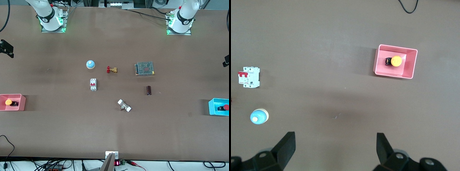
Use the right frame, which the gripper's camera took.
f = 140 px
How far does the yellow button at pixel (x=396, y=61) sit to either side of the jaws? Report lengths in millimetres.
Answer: It's 190 mm right.
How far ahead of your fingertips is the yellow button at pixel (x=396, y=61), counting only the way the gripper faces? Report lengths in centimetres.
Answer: About 33.4 cm.
